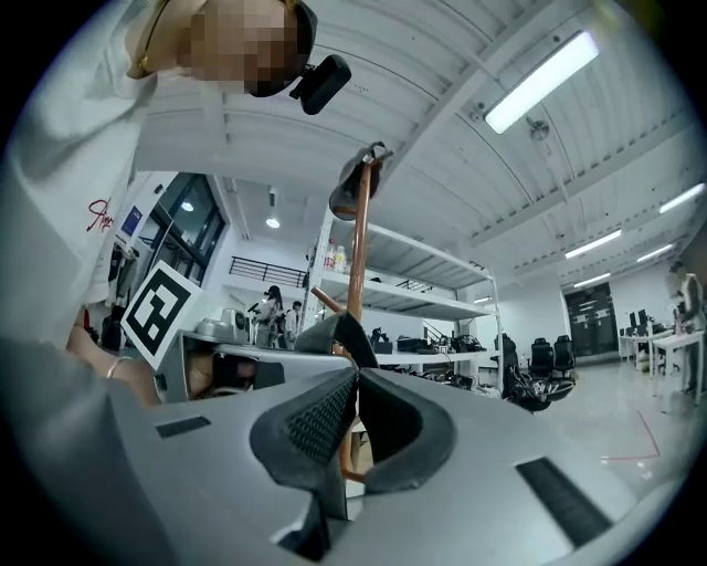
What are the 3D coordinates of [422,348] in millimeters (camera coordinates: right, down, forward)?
(559, 529, 1280)

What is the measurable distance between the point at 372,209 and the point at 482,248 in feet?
7.074

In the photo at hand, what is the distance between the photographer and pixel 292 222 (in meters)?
5.237

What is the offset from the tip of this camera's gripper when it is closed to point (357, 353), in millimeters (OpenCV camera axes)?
(9, 9, 39)

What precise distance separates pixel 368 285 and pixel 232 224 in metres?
6.584

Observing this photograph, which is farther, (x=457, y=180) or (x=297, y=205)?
(x=297, y=205)

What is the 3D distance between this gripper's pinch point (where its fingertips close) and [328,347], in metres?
0.032

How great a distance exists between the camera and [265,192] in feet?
13.189

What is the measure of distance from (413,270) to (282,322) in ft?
6.513

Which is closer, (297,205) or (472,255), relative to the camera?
(472,255)

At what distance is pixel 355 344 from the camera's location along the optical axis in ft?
0.475

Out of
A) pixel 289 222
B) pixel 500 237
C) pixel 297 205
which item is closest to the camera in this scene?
pixel 500 237

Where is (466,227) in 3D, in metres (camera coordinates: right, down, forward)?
(1.785, -0.926, 2.303)

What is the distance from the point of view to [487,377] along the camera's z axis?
4.068m

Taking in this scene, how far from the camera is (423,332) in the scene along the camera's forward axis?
13.860 ft

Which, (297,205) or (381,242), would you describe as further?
(297,205)

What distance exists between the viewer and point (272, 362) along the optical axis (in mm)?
102

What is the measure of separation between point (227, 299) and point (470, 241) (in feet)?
25.137

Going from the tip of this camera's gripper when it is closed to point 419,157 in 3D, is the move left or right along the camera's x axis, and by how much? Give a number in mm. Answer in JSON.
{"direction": "right", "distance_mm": 678}

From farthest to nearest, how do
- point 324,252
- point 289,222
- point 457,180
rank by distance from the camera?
point 289,222
point 457,180
point 324,252

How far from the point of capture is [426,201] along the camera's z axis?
1.990 m

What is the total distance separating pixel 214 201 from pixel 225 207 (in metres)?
0.410

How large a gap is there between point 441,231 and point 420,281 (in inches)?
47.18

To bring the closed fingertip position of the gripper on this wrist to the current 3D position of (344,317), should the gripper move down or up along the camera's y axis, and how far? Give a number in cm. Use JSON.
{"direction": "up", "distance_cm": 2.5}

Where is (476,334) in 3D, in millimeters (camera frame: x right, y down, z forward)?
(1597, 650, 1865)

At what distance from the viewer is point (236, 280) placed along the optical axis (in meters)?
5.568

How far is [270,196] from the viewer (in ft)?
13.435
